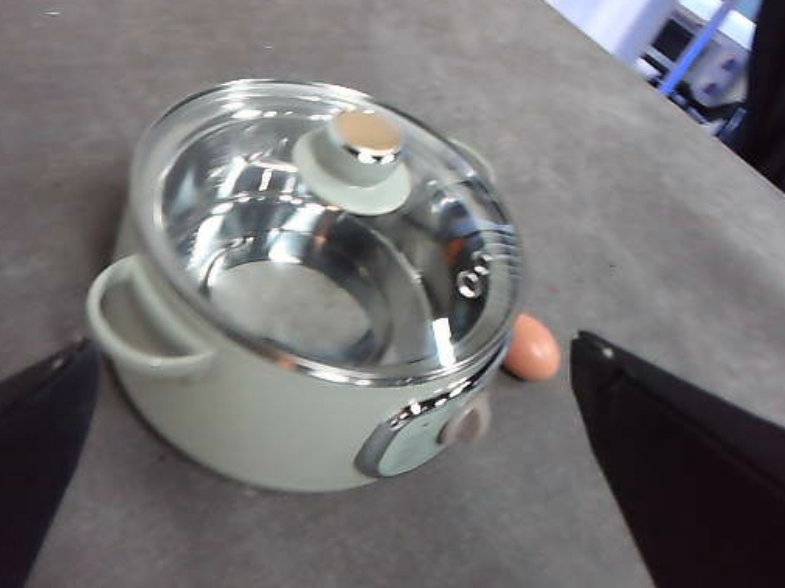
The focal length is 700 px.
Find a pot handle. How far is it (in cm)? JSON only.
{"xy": [126, 270], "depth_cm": 36.1}
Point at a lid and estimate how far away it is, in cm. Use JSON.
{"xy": [335, 238], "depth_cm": 53.6}
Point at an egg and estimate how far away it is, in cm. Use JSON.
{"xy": [532, 359], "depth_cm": 53.3}
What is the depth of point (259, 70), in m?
0.745
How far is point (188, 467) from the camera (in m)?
0.421
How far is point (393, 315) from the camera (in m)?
0.513
